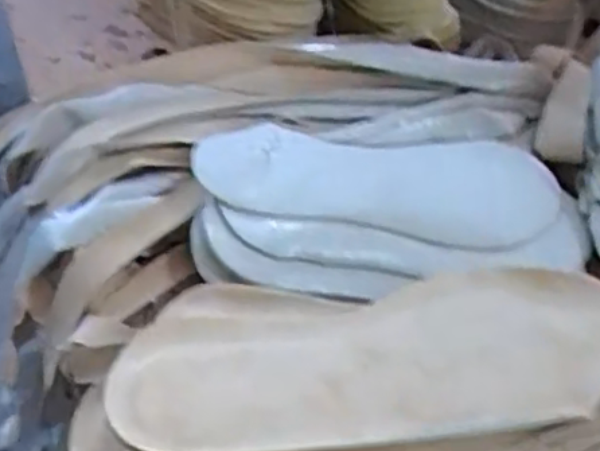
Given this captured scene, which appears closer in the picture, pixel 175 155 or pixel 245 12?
pixel 175 155

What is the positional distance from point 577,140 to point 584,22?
20.0cm

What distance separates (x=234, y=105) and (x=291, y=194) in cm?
11.1

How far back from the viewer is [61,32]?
0.727 meters

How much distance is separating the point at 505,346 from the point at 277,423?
0.383 feet

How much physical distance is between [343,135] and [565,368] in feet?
0.738

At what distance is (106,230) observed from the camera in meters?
0.462

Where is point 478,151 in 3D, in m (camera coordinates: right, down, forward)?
(0.120, -0.050, 0.543)

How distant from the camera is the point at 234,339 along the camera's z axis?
1.192 ft

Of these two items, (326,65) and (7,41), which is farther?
(7,41)

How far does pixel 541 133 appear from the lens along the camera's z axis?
559mm

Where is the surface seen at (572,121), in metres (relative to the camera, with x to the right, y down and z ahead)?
(0.187, -0.072, 0.558)

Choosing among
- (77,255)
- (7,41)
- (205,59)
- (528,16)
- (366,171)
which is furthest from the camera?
(7,41)

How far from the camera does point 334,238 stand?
458 mm

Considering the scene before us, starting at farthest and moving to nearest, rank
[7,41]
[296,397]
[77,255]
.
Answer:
1. [7,41]
2. [77,255]
3. [296,397]

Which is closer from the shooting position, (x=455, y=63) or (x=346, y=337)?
(x=346, y=337)

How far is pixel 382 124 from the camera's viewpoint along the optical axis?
54.8 cm

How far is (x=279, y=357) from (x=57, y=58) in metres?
0.426

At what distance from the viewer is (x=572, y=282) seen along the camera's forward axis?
39.9 centimetres

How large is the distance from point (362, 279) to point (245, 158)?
0.334ft

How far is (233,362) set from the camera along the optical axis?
35.3cm

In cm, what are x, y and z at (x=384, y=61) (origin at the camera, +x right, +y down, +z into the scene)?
(6.1, -12.0, 58.0)

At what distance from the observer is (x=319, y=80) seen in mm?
571
